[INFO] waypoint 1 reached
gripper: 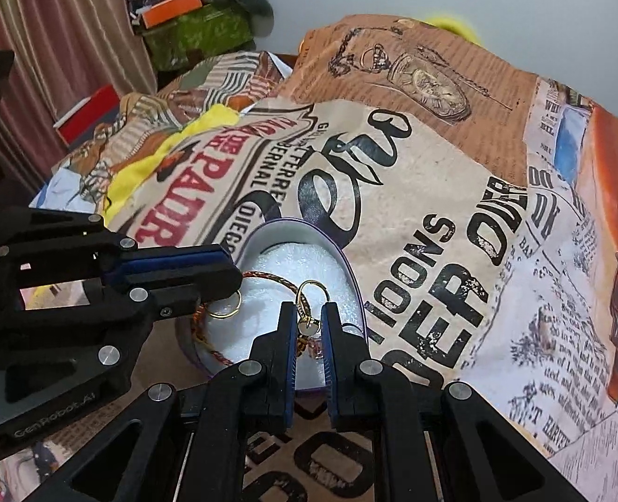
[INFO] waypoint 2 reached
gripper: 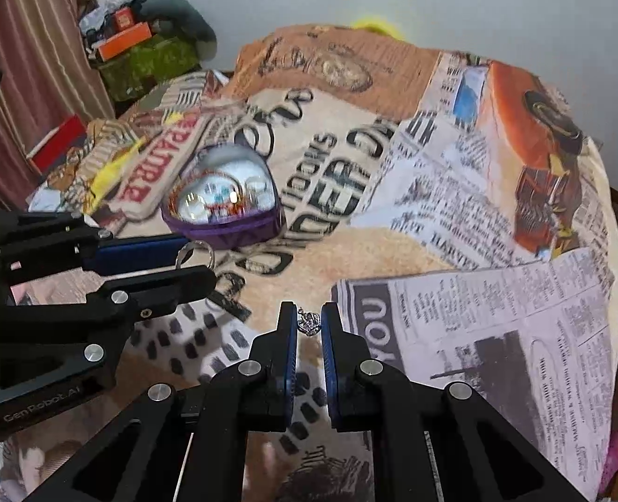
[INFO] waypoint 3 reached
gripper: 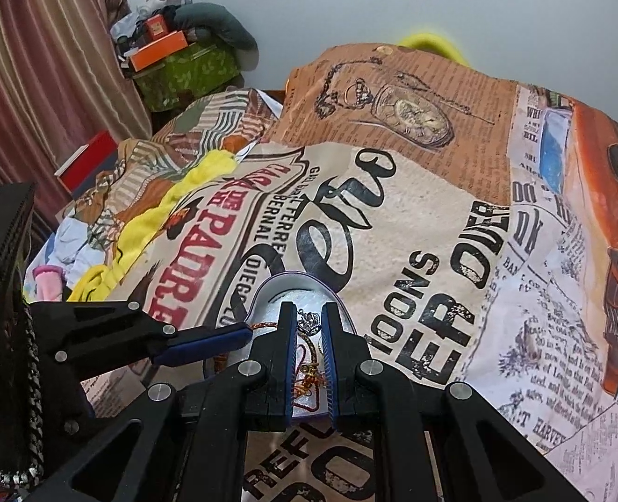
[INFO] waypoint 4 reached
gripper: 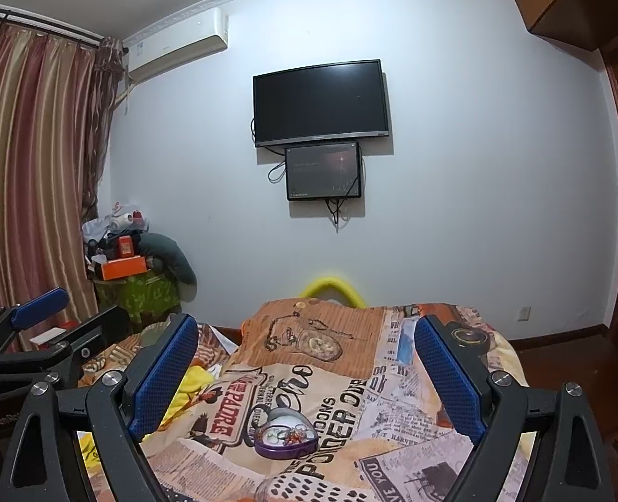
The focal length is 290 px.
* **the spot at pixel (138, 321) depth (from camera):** 143.9 cm
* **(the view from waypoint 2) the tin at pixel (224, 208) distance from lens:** 22.8 cm
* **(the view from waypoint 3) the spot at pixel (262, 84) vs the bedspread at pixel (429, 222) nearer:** the bedspread at pixel (429, 222)
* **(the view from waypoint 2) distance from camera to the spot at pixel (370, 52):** 51.2 cm
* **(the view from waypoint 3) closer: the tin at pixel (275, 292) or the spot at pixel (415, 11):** the tin at pixel (275, 292)
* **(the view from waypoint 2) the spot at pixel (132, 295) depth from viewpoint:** 9.9 cm
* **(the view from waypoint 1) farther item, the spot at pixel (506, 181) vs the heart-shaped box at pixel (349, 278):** the spot at pixel (506, 181)
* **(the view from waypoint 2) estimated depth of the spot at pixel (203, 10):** 110.7 cm
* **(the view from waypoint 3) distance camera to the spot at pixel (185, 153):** 81.1 cm
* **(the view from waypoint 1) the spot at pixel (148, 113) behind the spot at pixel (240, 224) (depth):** 47.1 cm
